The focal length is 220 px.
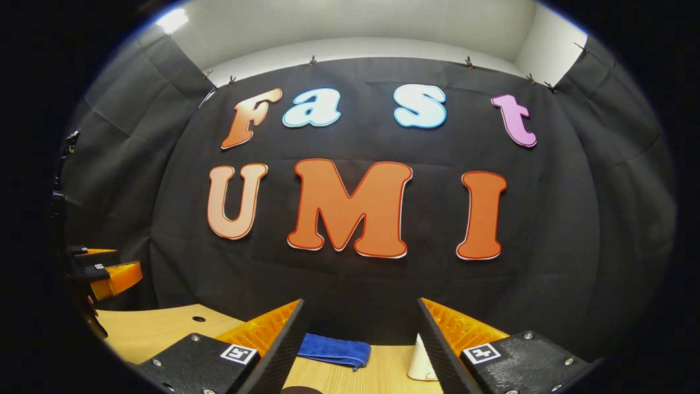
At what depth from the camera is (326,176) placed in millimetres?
624

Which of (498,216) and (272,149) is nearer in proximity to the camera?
(498,216)

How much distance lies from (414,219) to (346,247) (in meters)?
0.207

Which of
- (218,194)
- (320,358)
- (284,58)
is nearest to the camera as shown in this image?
(320,358)

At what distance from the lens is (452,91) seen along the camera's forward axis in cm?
67.7

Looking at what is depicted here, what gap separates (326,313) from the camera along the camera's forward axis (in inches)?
20.82

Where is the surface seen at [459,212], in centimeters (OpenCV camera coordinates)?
(30.6, 4.6, 53.3)

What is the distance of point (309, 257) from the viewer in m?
0.571

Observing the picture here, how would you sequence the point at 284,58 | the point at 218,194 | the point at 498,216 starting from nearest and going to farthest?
the point at 498,216 → the point at 218,194 → the point at 284,58

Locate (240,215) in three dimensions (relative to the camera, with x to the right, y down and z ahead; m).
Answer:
(-0.361, 0.064, 0.627)

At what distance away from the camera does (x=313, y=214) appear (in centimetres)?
59.7

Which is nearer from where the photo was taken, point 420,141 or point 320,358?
point 320,358

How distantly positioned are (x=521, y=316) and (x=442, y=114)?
2.787 feet

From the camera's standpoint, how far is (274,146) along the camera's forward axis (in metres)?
0.695

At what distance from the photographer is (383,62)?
0.787 m

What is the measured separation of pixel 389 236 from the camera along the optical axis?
0.547 m

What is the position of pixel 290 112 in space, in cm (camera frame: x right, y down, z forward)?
(-23.8, -37.9, 74.7)

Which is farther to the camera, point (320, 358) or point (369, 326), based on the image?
point (369, 326)

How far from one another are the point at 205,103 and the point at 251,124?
55.6 centimetres

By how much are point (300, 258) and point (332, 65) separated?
0.949 metres

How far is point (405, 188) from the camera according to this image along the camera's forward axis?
578mm

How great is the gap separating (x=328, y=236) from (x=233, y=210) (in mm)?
353

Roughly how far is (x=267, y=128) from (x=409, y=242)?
67.6 cm
